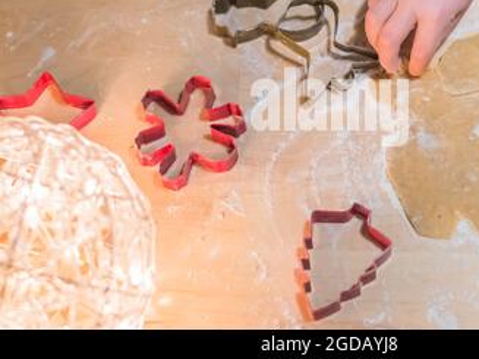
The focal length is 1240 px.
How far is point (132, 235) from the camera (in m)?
0.722
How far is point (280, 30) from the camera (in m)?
0.870
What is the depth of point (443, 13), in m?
0.840
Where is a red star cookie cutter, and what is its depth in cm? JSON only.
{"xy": [179, 110], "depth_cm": 84.0}
